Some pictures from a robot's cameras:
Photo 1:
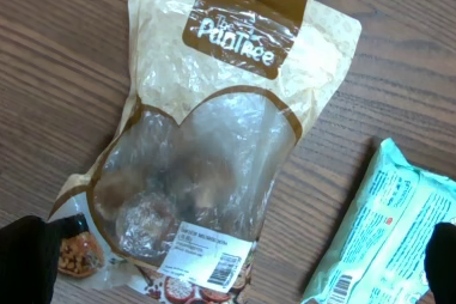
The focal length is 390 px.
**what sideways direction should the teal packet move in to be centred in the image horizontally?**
Left.

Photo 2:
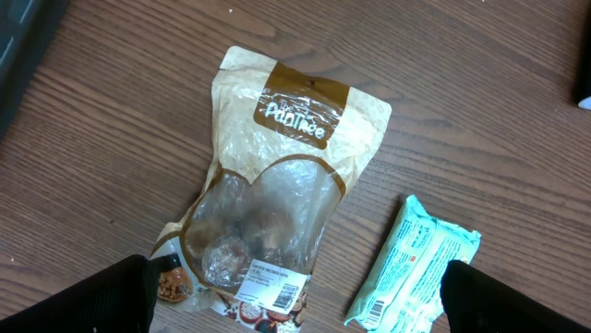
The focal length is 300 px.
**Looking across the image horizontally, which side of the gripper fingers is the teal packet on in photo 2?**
Right.

